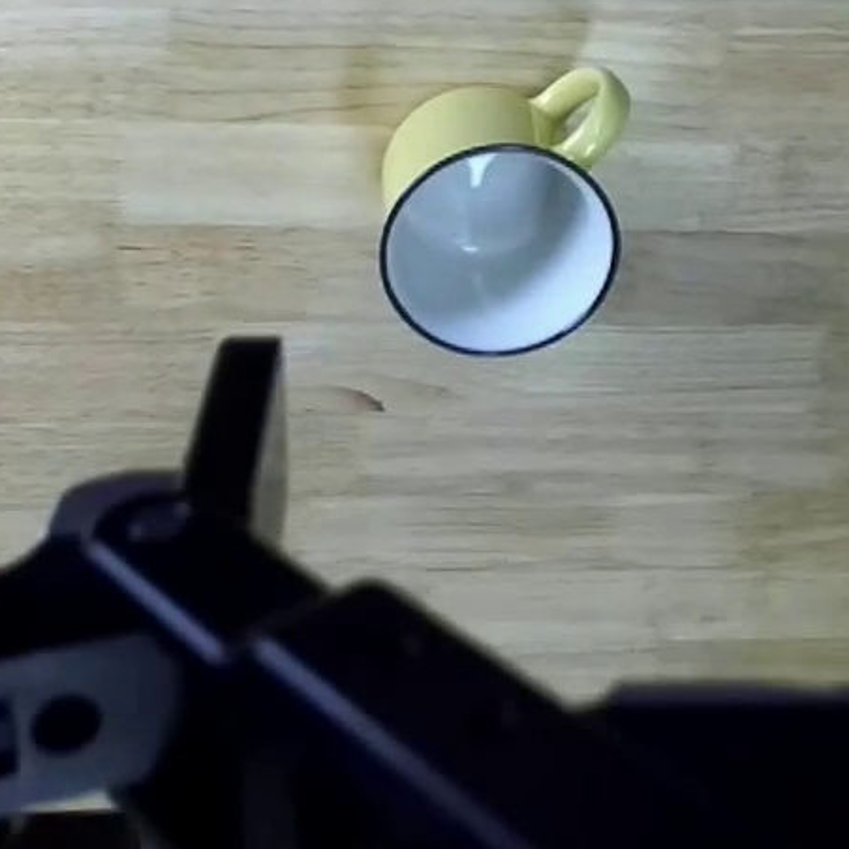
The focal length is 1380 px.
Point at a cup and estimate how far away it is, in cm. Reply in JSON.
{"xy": [500, 233], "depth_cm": 63.5}
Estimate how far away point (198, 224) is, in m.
0.629
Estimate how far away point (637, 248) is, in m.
0.651
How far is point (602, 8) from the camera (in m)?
0.597
